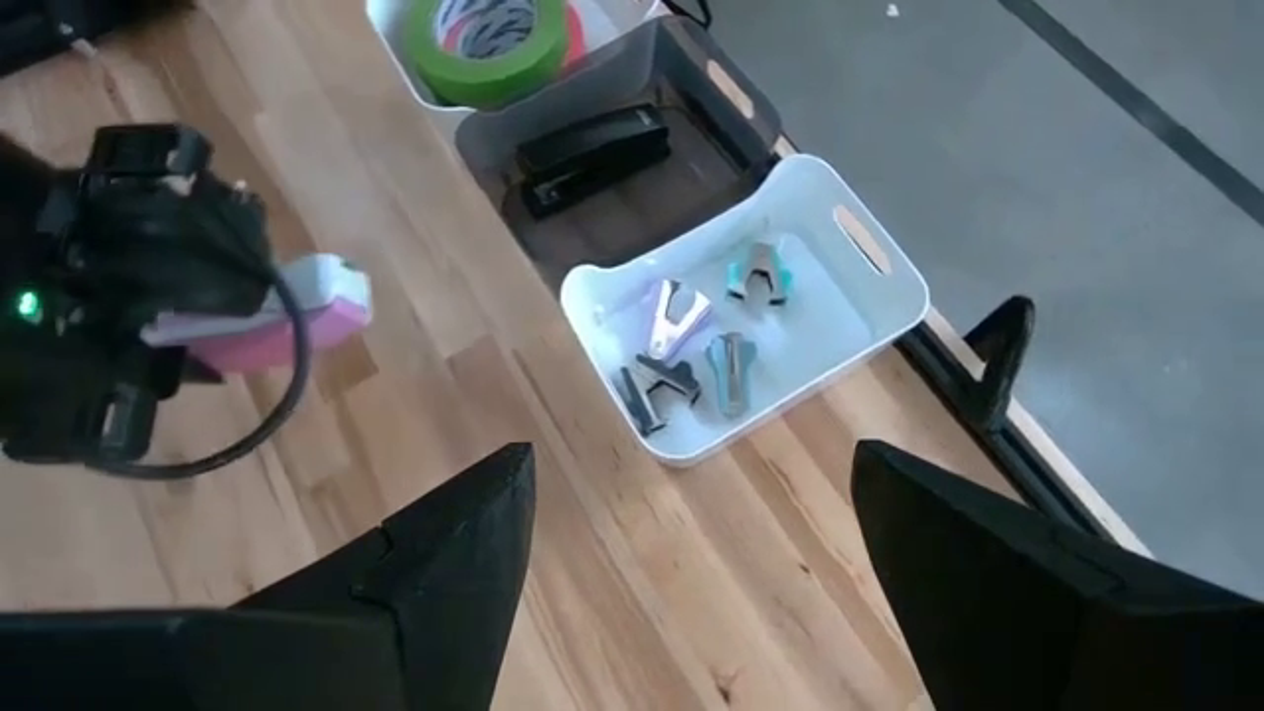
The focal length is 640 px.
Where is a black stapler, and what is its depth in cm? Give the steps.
Position in the image: (573, 160)
Edges: (523, 185), (667, 125)
Size in the image = sqrt((667 - 523)^2 + (185 - 125)^2) = 156 px
Actual size ≈ 11.8 cm
Distance from the camera = focal length * actual size / size in the image = 640 * 11.8 / 156 = 48.4 cm
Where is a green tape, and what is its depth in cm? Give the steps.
Position in the image: (502, 36)
Edges: (411, 54), (563, 54)
Size in the image = 563 - 411 = 152 px
Actual size ≈ 11.2 cm
Distance from the camera = focal length * actual size / size in the image = 640 * 11.2 / 152 = 47.2 cm
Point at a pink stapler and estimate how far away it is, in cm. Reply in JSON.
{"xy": [234, 344], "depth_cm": 35.3}
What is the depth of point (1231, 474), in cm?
124.9
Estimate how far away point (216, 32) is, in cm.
59.3
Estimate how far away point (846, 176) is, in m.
1.532
